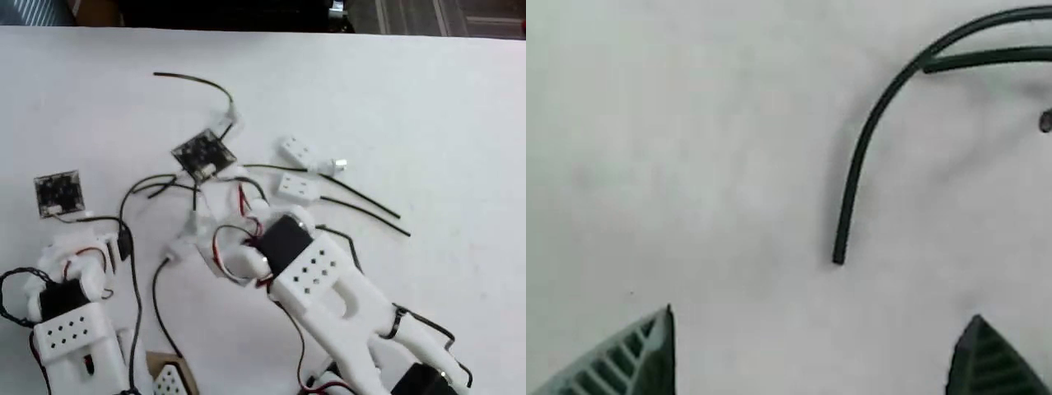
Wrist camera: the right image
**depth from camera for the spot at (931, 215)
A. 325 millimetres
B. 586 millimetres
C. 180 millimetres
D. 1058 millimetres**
C.

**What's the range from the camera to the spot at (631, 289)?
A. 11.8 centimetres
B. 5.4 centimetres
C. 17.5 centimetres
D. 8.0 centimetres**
C.

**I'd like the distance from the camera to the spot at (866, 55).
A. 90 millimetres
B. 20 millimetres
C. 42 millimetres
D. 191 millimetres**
D.

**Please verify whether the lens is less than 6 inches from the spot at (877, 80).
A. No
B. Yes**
A.

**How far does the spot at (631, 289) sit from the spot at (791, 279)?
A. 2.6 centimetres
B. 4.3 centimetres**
B.

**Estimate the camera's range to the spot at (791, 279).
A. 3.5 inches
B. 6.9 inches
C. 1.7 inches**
B.

